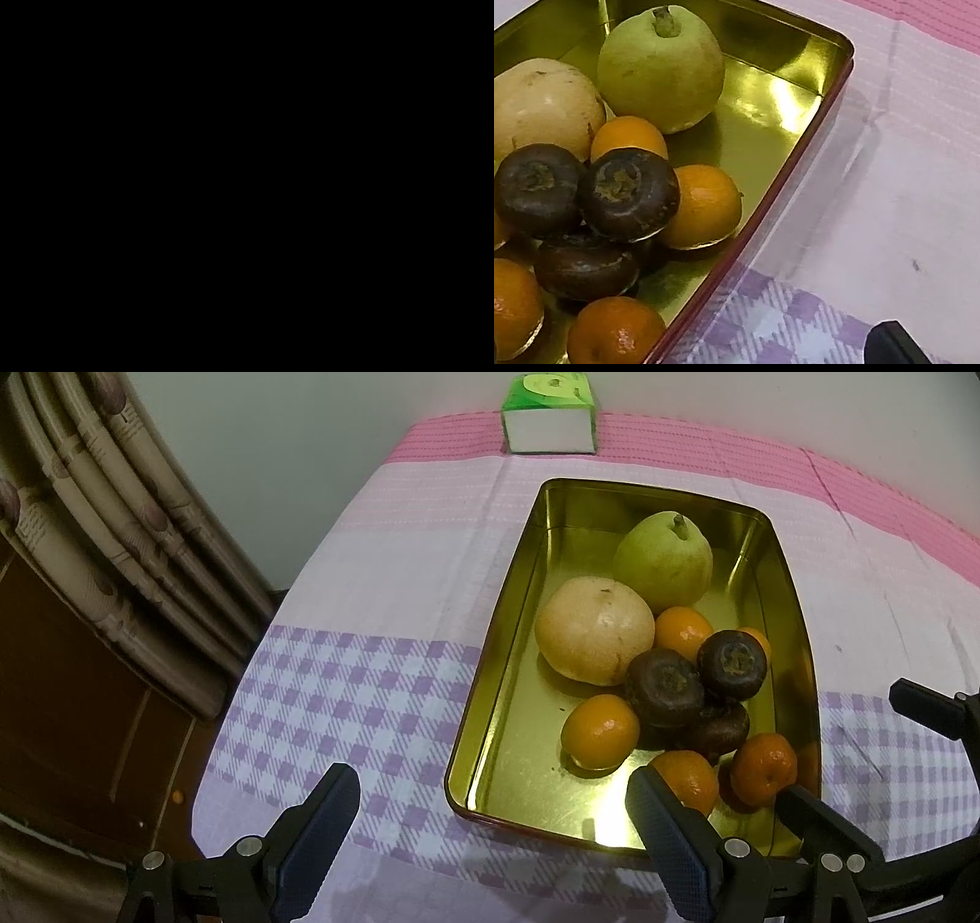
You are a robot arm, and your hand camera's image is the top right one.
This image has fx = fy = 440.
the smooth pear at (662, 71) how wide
6.1 cm.

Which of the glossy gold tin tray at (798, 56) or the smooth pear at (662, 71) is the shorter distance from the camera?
The smooth pear.

